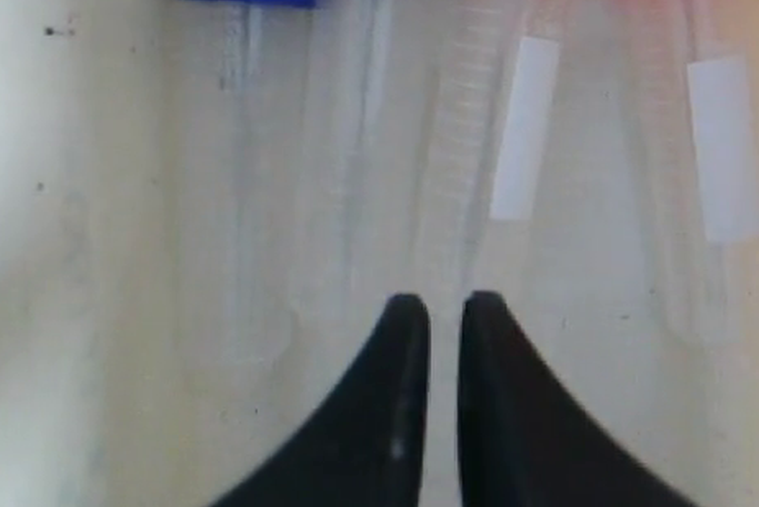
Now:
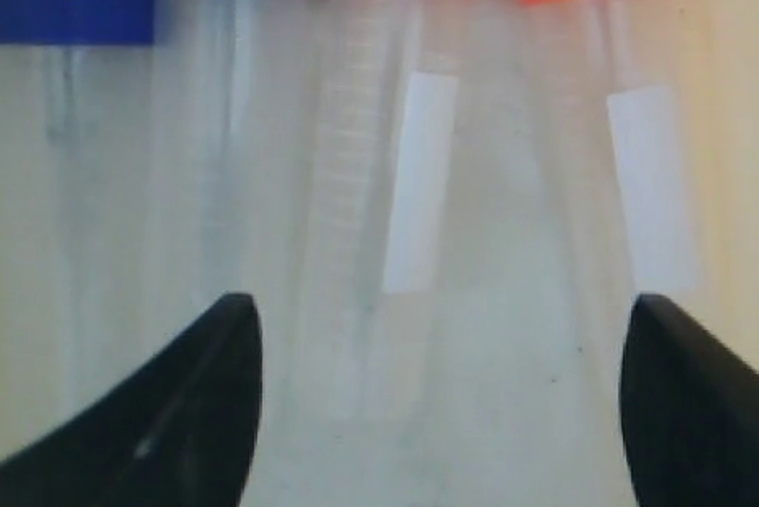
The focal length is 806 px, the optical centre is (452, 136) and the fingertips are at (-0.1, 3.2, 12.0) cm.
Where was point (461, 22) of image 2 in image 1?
out of view
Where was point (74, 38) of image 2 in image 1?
out of view
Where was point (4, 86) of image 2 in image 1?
[193, 37]
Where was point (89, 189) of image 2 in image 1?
[255, 126]
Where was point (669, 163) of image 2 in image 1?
[741, 125]
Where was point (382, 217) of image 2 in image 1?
[491, 157]
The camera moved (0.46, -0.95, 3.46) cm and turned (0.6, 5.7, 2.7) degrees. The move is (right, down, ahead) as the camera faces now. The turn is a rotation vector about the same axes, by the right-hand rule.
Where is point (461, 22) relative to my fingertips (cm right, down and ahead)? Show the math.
Same point in image 1: out of view, so can't triangulate
Depth ≈ 18.3 cm
Right of the camera = (x - centre x) × depth / focal length = (461 - 452) × 18.3 / 806 = 0.2 cm
Down from the camera = (y - centre y) × depth / focal length = (22 - 136) × 18.3 / 806 = -2.6 cm
Offset = (right, down, depth) - fingertips = (0.2, -2.6, 18.3) - (-0.1, 3.2, 12.0) = (0.3, -5.8, 6.3) cm
Would closing now pinch that exact spot? no
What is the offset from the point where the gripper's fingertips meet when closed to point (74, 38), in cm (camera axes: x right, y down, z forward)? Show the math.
Same point in image 1: out of view, so can't triangulate
Depth ≈ 15.5 cm
Right of the camera = (x - centre x) × depth / focal length = (74 - 452) × 15.5 / 806 = -7.3 cm
Down from the camera = (y - centre y) × depth / focal length = (38 - 136) × 15.5 / 806 = -1.9 cm
Offset = (right, down, depth) - fingertips = (-7.3, -1.9, 15.5) - (-0.1, 3.2, 12.0) = (-7.2, -5.1, 3.5) cm
Would closing now pinch that exact spot? no
